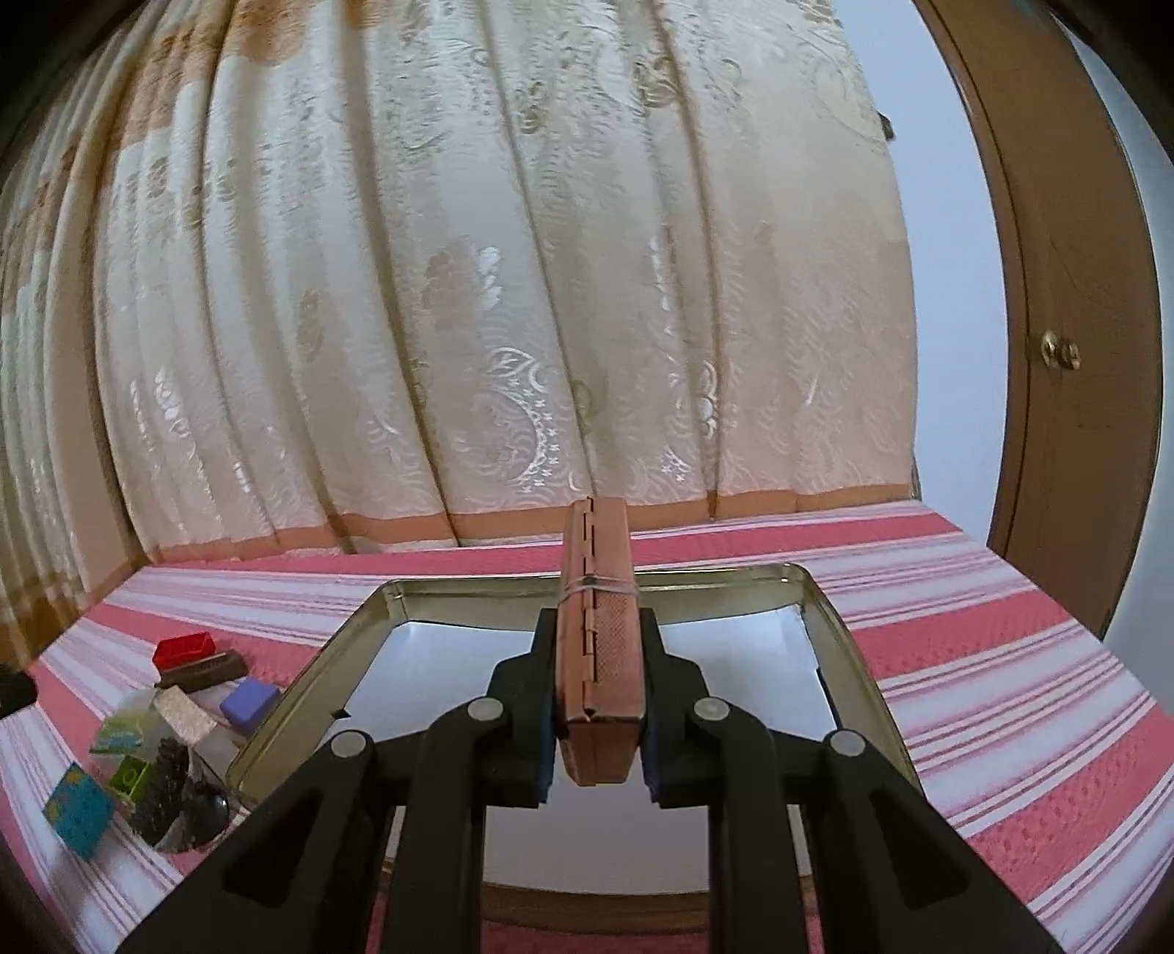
- Would someone who claims the open tin box at x=836, y=622 lies right of the image centre be mistaken?
- No
- Which side of the open tin box at x=836, y=622 would you tap to send it away from the middle of the picture, right or left?
- Left
